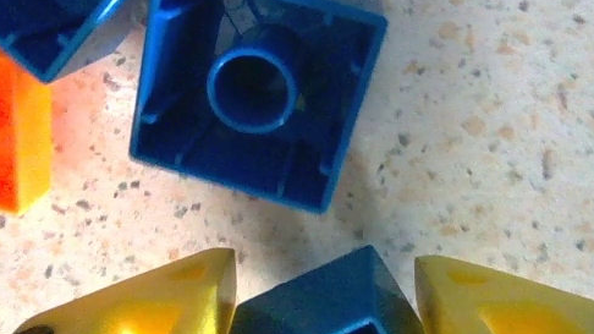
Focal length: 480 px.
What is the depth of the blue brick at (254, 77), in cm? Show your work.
Physical size ≈ 3.1 cm
Edges: (145, 44), (358, 109)
Size in pixels = √((358 − 145)² + (109 − 44)²) = 223 px
Depth = focal length × physical size ÷ size in pixels = 480 × 3.1 ÷ 223 = 6.7 cm
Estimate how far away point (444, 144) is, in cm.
9.2
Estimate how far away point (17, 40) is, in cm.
6.8
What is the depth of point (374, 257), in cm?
9.4
